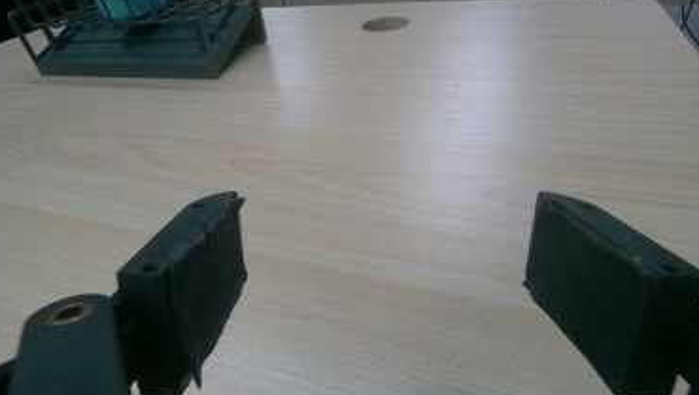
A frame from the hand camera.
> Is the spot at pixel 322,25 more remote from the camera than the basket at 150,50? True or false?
True.
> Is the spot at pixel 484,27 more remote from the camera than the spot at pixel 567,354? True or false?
True.
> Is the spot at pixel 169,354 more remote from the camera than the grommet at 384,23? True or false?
False.
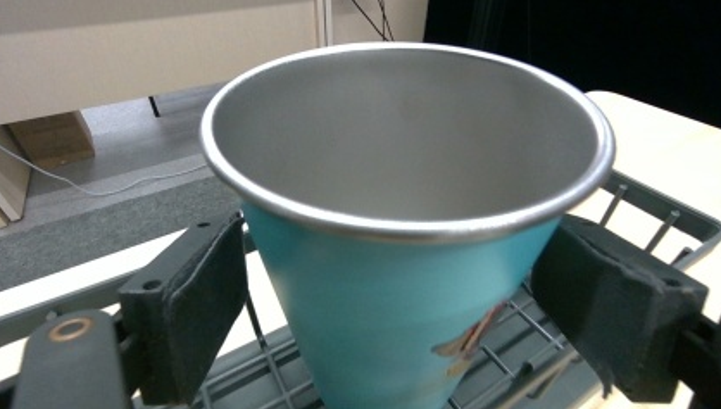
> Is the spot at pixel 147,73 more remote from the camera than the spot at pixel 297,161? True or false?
True.
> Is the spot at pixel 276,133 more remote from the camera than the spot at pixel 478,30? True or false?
False.
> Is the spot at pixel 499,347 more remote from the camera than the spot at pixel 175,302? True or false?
True.
